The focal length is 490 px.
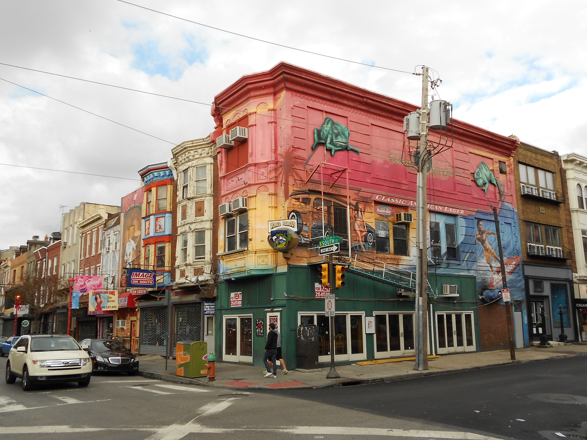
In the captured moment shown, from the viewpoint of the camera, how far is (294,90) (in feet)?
70.0

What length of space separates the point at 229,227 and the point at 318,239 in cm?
466

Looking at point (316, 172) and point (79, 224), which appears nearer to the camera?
point (316, 172)

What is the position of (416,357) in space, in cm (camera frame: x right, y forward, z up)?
(465, 1854, -521)

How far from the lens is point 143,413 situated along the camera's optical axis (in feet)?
32.2

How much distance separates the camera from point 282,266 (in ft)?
65.0

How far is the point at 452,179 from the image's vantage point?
26.8 m

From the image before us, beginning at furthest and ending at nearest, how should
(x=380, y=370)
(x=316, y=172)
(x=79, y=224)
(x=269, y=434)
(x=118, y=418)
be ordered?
(x=79, y=224)
(x=316, y=172)
(x=380, y=370)
(x=118, y=418)
(x=269, y=434)

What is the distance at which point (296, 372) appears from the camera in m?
18.0

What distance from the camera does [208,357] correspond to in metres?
16.0

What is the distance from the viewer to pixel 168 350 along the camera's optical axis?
2628 cm

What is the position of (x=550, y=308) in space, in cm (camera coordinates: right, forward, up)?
(1570, 2984, -542)

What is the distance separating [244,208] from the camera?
2121 centimetres

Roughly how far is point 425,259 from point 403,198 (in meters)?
6.51

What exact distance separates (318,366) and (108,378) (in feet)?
25.7

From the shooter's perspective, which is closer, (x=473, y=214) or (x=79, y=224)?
(x=473, y=214)

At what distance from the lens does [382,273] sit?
73.3ft

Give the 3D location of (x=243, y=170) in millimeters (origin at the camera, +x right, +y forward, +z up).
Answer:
(-2198, 21780, 2186)

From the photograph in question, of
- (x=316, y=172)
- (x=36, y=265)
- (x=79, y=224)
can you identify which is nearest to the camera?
(x=316, y=172)

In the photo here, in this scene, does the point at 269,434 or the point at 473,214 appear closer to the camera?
the point at 269,434

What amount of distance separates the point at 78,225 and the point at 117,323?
13339 millimetres

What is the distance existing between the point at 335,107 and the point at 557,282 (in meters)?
19.2

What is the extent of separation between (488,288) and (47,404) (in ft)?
74.7
